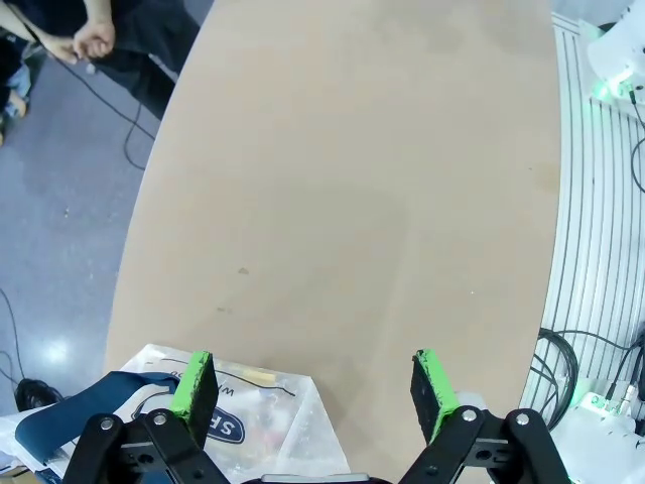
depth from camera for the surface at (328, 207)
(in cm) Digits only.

46.7

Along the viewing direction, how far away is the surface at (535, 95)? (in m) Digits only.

0.461

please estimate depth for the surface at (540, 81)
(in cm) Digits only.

46.3

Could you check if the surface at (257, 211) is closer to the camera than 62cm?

Yes.

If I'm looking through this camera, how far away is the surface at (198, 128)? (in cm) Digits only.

49.5

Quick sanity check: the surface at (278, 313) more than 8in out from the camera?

Yes.

